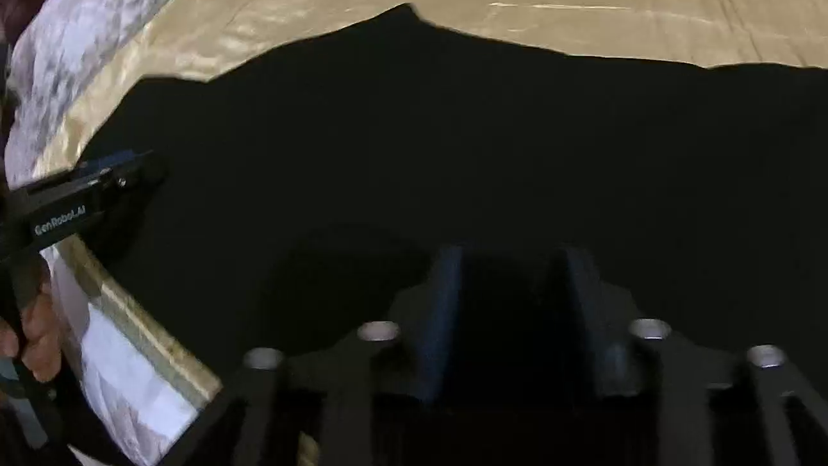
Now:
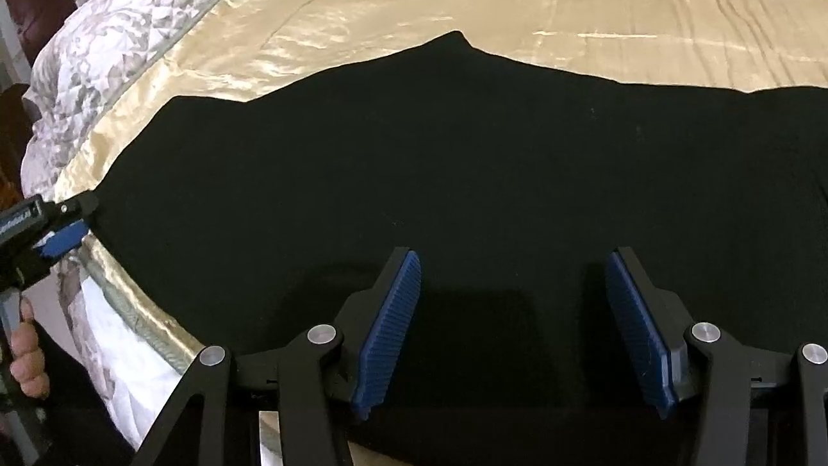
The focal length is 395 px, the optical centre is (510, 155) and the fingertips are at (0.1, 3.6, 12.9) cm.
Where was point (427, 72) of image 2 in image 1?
[378, 46]
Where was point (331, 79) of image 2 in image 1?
[286, 54]
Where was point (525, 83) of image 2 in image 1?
[476, 56]
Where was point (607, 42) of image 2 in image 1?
[565, 14]
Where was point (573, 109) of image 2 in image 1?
[523, 83]
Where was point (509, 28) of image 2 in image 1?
[466, 0]
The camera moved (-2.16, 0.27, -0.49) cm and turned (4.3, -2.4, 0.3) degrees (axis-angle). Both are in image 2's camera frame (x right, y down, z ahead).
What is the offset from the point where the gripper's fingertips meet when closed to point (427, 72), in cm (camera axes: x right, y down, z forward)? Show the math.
Same point in image 1: (378, 46)
Lens distortion: too large to triangulate
Depth ≈ 23.1 cm
Right of the camera ≈ -5.0 cm
Down from the camera ≈ -5.0 cm
Offset = (right, down, depth) - fingertips = (-5.0, -5.0, 23.1) - (0.1, 3.6, 12.9) = (-5.1, -8.6, 10.2) cm
Between the fingers? no
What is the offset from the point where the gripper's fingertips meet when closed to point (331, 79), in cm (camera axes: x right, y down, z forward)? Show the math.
Same point in image 1: (286, 54)
Lens distortion: too large to triangulate
Depth ≈ 24.3 cm
Right of the camera ≈ -12.0 cm
Down from the camera ≈ -5.1 cm
Offset = (right, down, depth) - fingertips = (-12.0, -5.1, 24.3) - (0.1, 3.6, 12.9) = (-12.1, -8.7, 11.4) cm
Between the fingers? no
